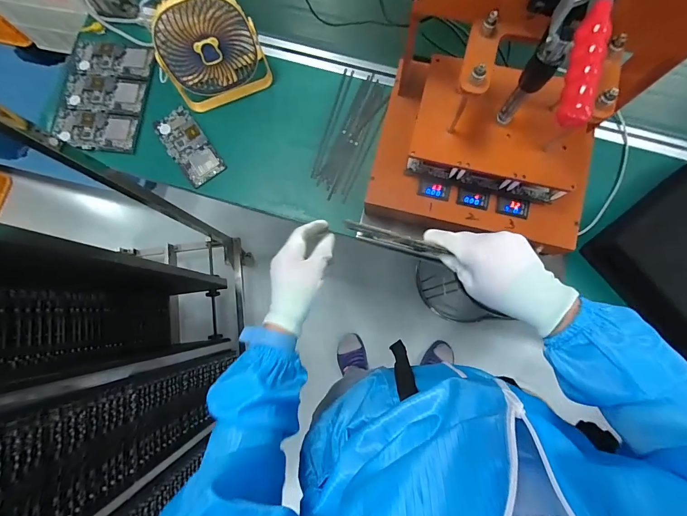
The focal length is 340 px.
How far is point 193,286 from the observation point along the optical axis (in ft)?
3.567

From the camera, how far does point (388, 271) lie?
1315 millimetres

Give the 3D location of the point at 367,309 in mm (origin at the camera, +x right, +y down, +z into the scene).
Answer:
(94, 194, 1316)

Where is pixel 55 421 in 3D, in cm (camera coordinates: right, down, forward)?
(-37.2, 21.0, 44.5)

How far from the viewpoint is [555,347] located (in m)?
0.332

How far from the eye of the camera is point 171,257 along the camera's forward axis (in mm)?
1238

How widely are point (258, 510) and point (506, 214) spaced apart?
48.3 centimetres

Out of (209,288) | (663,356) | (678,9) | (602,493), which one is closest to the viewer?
(602,493)

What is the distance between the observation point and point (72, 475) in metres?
0.458

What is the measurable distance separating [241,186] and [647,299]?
0.688 metres

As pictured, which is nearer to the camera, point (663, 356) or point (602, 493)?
point (602, 493)

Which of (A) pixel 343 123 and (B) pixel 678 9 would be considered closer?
(B) pixel 678 9

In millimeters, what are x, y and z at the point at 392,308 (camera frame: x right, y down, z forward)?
(188, 194, 1323)

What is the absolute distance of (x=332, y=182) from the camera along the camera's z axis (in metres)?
0.627

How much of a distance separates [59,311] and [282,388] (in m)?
0.619

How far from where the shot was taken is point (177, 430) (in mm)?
746

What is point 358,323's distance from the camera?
4.299 ft

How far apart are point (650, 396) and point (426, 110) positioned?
405mm

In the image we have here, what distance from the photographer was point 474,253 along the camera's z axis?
14.53 inches

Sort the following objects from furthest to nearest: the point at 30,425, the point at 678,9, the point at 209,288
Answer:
the point at 209,288 > the point at 30,425 > the point at 678,9

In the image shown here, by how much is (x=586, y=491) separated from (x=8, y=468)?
1.814 feet

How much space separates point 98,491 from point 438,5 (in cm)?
78.9

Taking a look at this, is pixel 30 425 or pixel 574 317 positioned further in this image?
pixel 30 425
